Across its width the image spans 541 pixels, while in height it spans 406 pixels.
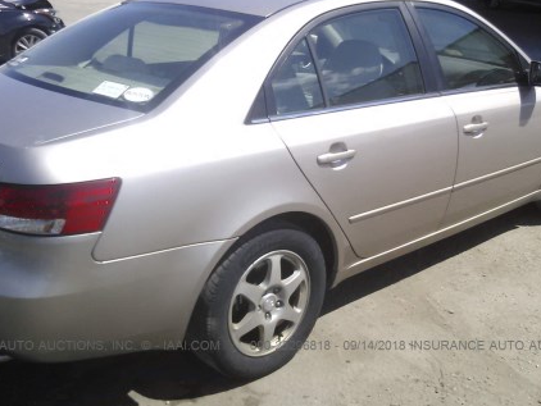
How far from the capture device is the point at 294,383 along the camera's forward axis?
311 cm

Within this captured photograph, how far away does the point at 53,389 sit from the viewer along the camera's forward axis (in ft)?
9.73

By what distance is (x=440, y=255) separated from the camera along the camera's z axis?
14.7 feet

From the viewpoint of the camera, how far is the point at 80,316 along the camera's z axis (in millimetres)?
2422

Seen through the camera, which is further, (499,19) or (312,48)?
(499,19)

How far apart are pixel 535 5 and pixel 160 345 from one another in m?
22.5

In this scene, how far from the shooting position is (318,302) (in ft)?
10.7

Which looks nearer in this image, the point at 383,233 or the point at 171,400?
the point at 171,400

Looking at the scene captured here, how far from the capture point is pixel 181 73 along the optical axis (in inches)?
112

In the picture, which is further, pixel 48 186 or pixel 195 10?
pixel 195 10

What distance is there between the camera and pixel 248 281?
9.71 ft

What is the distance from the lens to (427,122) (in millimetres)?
3553

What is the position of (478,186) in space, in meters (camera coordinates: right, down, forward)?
(1.17, -0.09, 3.99)

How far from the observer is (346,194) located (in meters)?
3.18

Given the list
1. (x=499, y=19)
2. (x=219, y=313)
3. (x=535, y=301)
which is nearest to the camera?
(x=219, y=313)

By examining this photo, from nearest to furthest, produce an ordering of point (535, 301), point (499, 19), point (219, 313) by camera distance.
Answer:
point (219, 313) < point (535, 301) < point (499, 19)

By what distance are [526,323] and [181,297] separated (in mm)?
1996

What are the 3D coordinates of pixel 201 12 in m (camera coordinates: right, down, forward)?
(-0.33, -0.92, 3.33)

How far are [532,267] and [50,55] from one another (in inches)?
121

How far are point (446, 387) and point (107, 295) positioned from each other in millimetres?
1611

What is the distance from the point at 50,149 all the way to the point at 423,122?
1.94 meters

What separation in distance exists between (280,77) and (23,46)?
843 cm

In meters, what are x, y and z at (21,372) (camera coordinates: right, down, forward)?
(-1.11, 0.75, 3.07)
